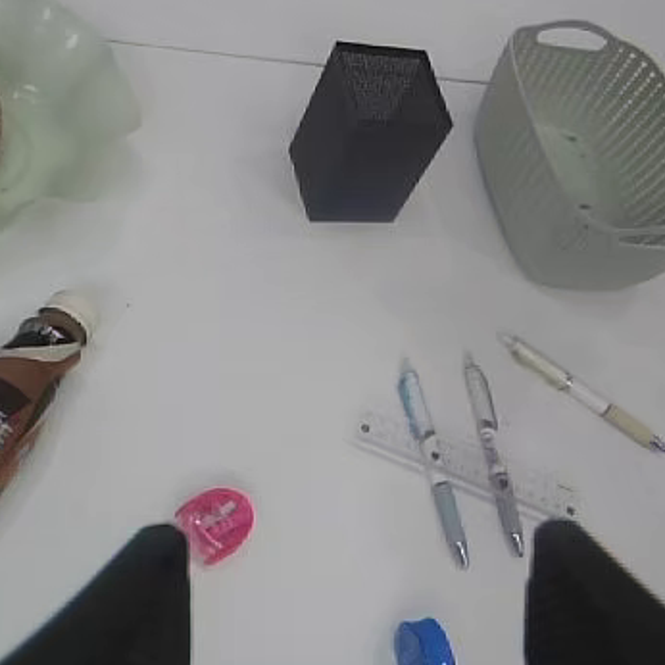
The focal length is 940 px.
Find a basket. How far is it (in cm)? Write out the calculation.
Location: (600, 181)
Edges: (528, 27), (643, 279)
Size in the image = sqrt((643 - 528)^2 + (279 - 27)^2) = 277 px
Actual size: about 22.5 cm
Depth = focal length * actual size / size in the image = 940 * 22.5 / 277 = 76.4 cm
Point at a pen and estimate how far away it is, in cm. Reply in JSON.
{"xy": [519, 348], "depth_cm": 69.3}
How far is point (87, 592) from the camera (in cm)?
9.9
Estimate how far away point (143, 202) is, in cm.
65.3
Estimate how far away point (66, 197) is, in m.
0.605
